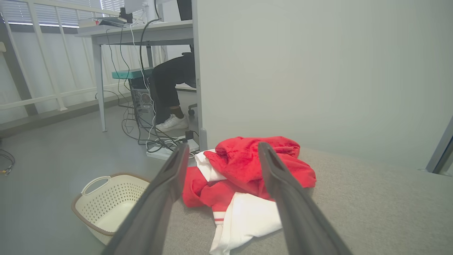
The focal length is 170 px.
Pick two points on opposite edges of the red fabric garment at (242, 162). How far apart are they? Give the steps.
Real span ~ 11.1 cm
Edges: (236, 137), (251, 194)
Span in the image = sqrt((251 - 236)**2 + (194 - 137)**2) = 59 px
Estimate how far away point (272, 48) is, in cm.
69.2
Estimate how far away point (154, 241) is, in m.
0.059
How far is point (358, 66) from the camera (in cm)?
60.0
